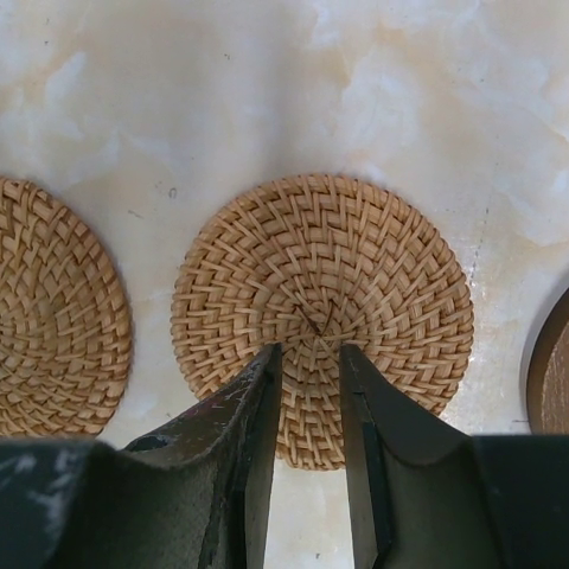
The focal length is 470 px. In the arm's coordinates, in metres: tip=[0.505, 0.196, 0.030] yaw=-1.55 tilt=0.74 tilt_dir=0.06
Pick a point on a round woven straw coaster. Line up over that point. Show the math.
Round woven straw coaster: at (313, 263)
Spot straight below the gripper: (311, 348)
Gap right in the picture ≈ 0.001 m
Gap up in the picture ≈ 0.028 m
Picture right, in the arm's axes = (cos(yaw), sin(yaw)) = (cos(-1.55), sin(-1.55)) = (0.021, -1.000)
Picture up, in the arm's axes = (-sin(yaw), cos(yaw)) = (1.000, 0.021)
Move = gap right * picture right + gap up * picture up = 0.001 * (0.021, -1.000) + 0.028 * (1.000, 0.021) = (0.028, 0.000) m
New position = tip + move = (0.505, 0.196) + (0.028, 0.000) = (0.533, 0.196) m
Distance to move = sqrt(0.028^2 + 0.000^2) = 0.028 m
Lined up to begin with (within 0.02 m)? 0.028 >= 0.02, so no
